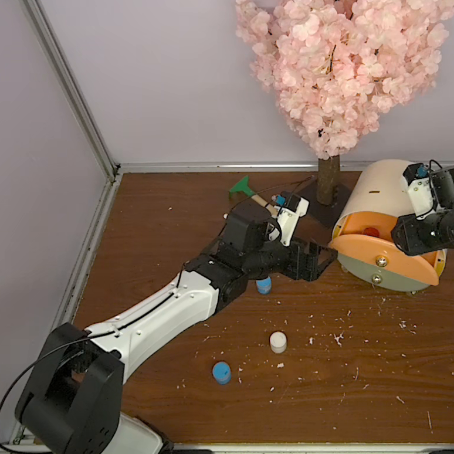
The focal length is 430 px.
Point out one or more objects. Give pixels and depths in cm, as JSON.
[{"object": "pink cherry blossom tree", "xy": [347, 34], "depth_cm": 64.1}]
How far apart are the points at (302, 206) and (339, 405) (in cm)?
40.0
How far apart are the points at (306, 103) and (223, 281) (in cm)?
34.6
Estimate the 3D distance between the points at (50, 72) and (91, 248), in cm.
43.8
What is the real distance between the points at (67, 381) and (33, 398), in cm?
3.5
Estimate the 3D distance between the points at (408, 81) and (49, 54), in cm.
78.9
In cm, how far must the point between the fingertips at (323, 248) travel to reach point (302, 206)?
11.4
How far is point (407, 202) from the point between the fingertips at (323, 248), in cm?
19.1
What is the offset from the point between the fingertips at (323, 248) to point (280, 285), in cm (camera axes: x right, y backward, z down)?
-8.6, -16.5, 10.1
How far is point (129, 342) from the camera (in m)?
0.472
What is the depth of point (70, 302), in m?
1.008
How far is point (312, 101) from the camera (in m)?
0.751
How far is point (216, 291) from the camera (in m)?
0.594
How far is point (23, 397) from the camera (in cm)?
45.4
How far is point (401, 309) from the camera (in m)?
0.952
